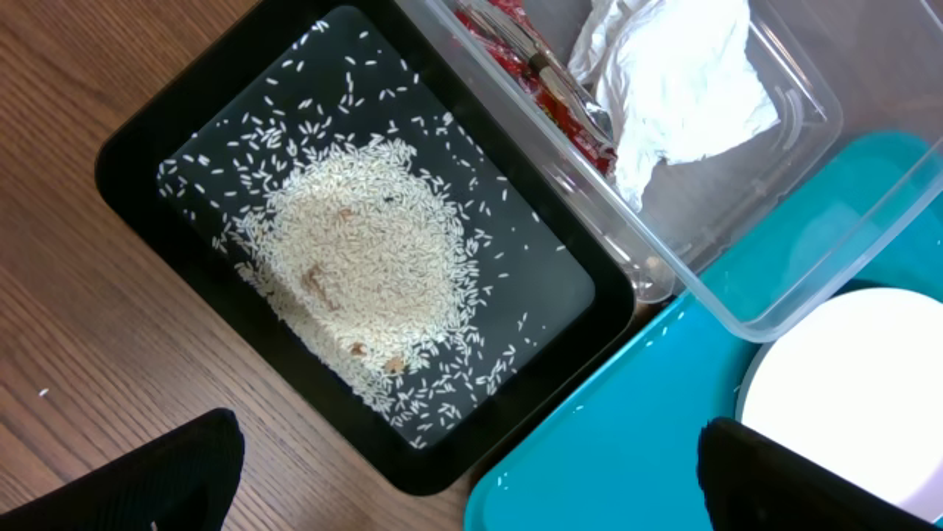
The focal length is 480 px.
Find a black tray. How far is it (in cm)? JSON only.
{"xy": [184, 108], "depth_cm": 27.1}
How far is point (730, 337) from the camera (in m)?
0.333
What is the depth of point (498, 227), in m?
0.311
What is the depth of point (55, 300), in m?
0.298
